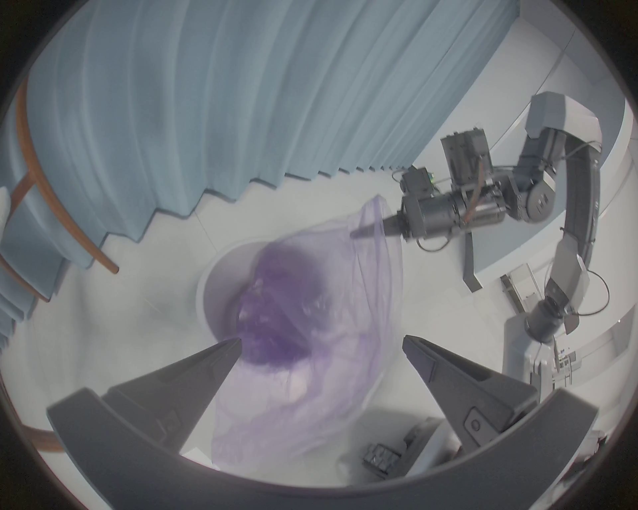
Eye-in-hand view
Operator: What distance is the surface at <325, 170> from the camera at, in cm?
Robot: It's about 90.5 centimetres away.
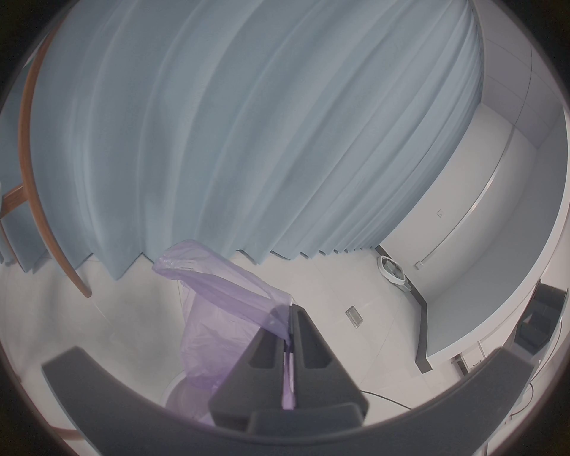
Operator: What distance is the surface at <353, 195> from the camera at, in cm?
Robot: It's about 71.8 centimetres away.
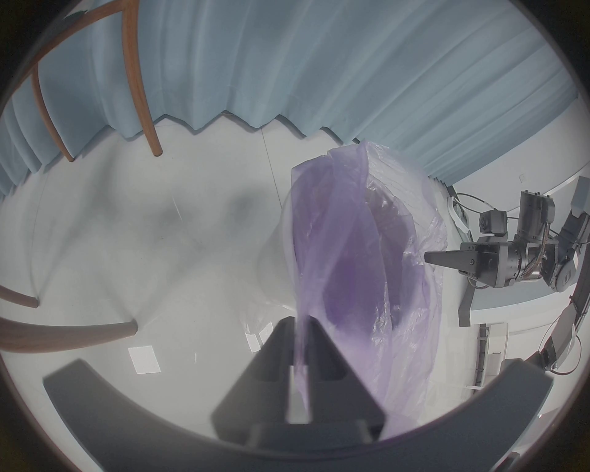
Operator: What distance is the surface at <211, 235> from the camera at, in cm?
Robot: It's about 32.5 centimetres away.
